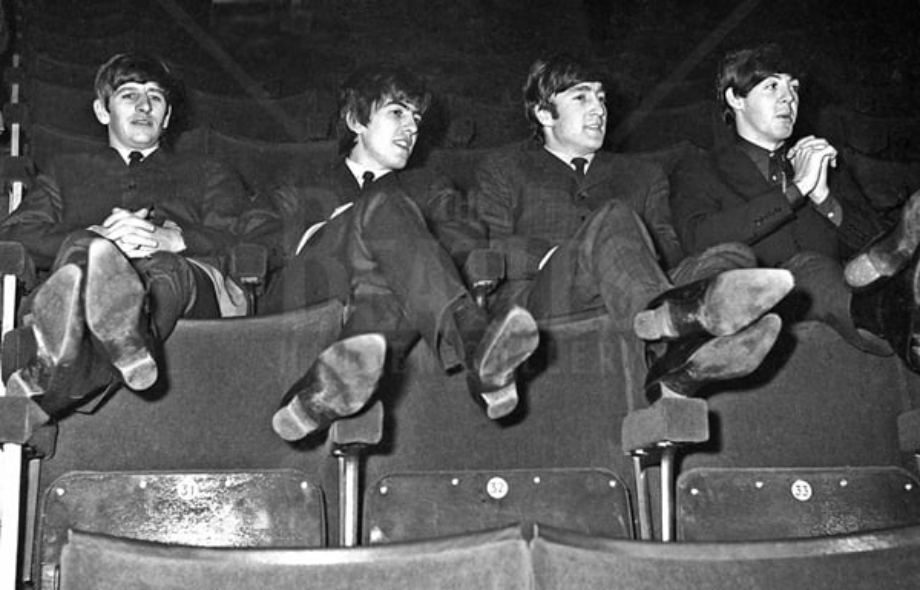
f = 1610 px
(1) At what distance from the camera does the seat back at x=204, y=406 appear?
Solution: 3.14m.
(2) Can the hand, opened 0.7m, get around the man in dark suit at x=390, y=253? Yes or no?
Solution: Yes.
(3) Which is the closer of the two, the dark trousers at x=617, y=268 or the pinstripe suit jacket at x=762, y=210?
Solution: The dark trousers.
(4) How about the shoe at x=713, y=304, does it exceed 0.2m across? Yes or no?
Solution: No.
(5) I need the width of the seat back at x=204, y=406.
Solution: 0.41m.
(6) how far away is the man in dark suit at x=390, y=253 from the camera in this shot
Solution: 3.12m.
